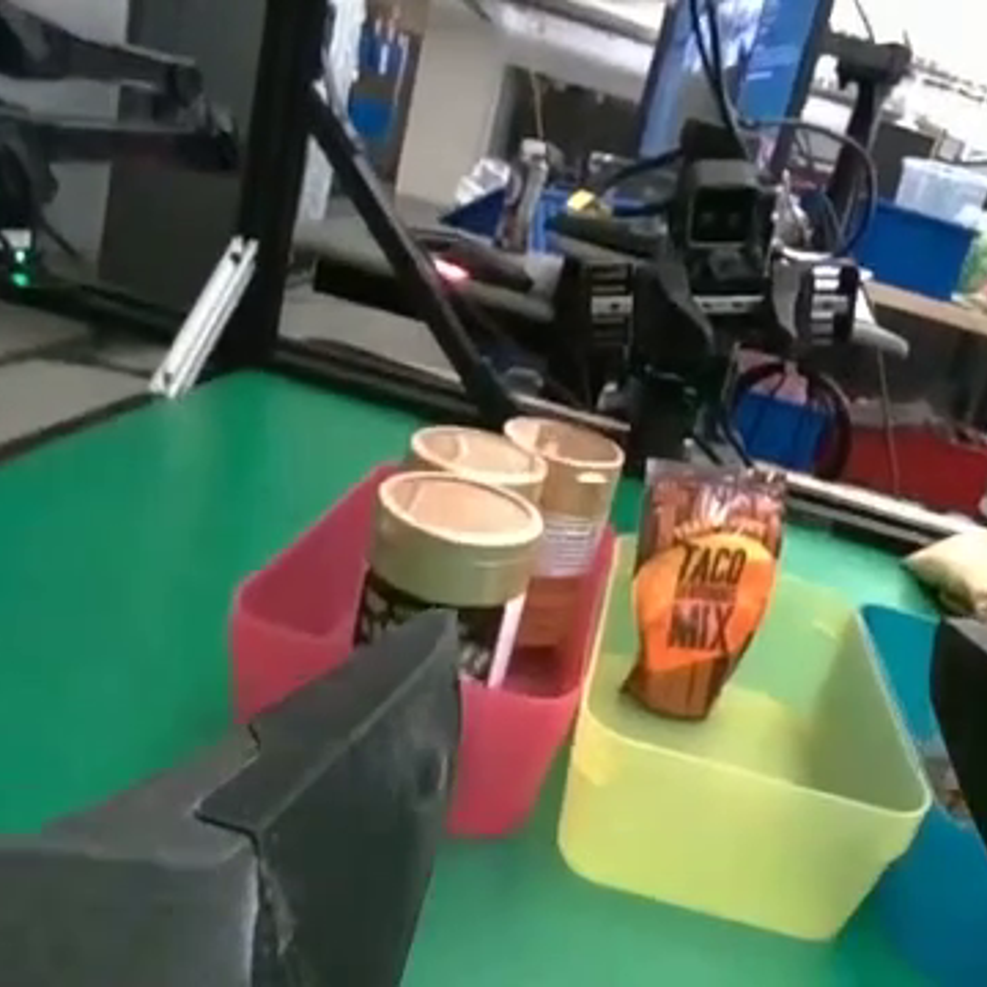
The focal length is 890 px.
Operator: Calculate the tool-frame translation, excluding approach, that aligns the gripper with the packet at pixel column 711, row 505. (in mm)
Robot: Right by 27mm; down by 82mm.
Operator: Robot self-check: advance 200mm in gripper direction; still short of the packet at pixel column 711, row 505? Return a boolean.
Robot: True
